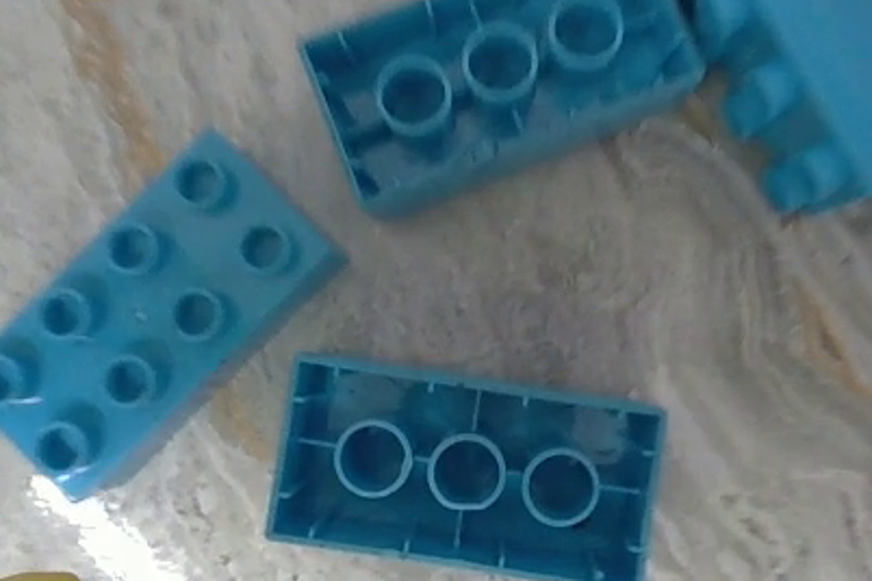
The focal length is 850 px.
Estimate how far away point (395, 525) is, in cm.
15.2
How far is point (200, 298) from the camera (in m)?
0.147
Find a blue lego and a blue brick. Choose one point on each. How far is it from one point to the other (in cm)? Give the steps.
Blue lego: pixel (463, 87), depth: about 15.6 cm
Blue brick: pixel (183, 285), depth: about 14.8 cm
Difference across the image: about 6.1 cm
Depth difference = 15.6 - 14.8 = 0.8 cm
Distance = sqrt(difference across the image^2 + depth difference^2) = sqrt(6.1^2 + 0.8^2) = 6.2 cm
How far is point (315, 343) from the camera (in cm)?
16.6
